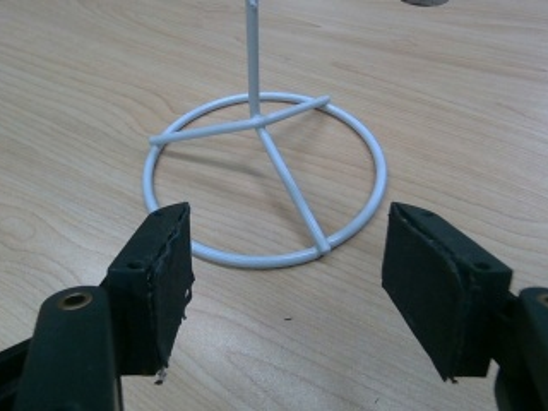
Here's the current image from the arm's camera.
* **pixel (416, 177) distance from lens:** 209 mm
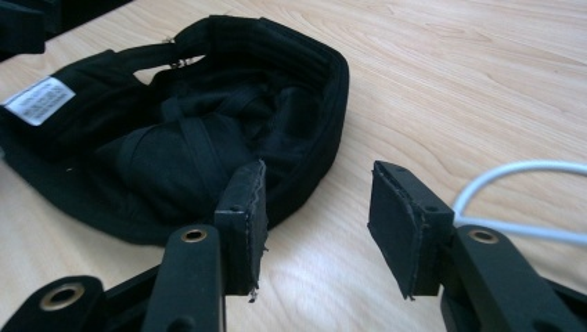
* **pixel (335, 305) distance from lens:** 150 mm
